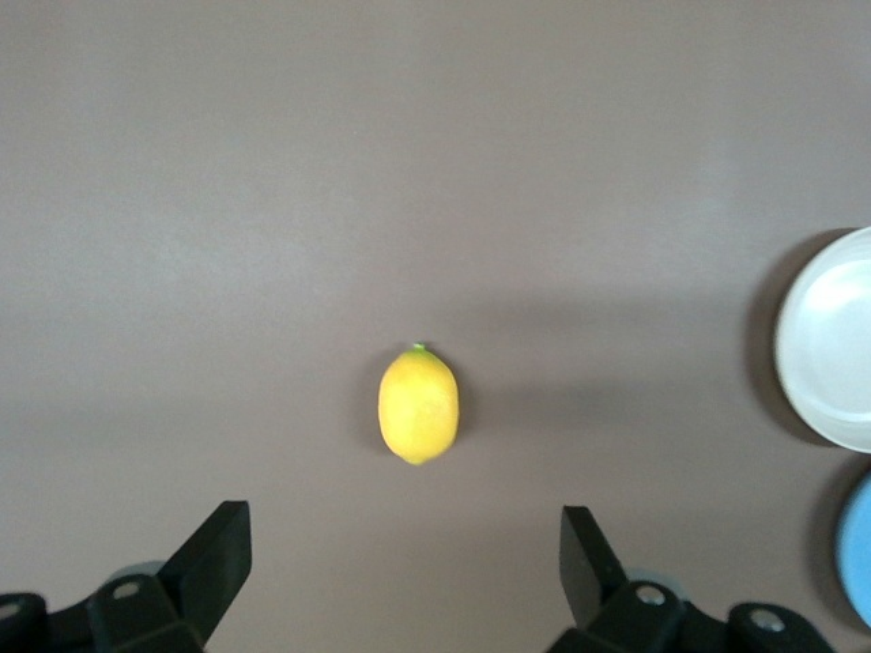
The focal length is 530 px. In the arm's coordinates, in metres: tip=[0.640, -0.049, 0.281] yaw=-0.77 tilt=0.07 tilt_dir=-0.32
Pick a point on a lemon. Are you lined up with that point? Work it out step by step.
Lemon: pixel (418, 397)
Where the gripper would land: (406, 399)
Offset right in the picture ≈ 0.008 m
Offset up in the picture ≈ 0.000 m
Picture right, in the arm's axes = (cos(yaw), sin(yaw)) = (cos(-0.77), sin(-0.77)) = (0.718, -0.696)
Picture up, in the arm's axes = (-sin(yaw), cos(yaw)) = (0.696, 0.718)
Move = offset right × picture right + offset up × picture up = 0.008 × (0.718, -0.696) + 0.000 × (0.696, 0.718) = (0.006, -0.006) m
Target = tip + move = (0.640, -0.049) + (0.006, -0.006) = (0.646, -0.055) m
Length of the move = √(0.006² + (-0.006)²) = 0.008 m
Lined up (within 0.02 m)? 0.008 < 0.02, so yes
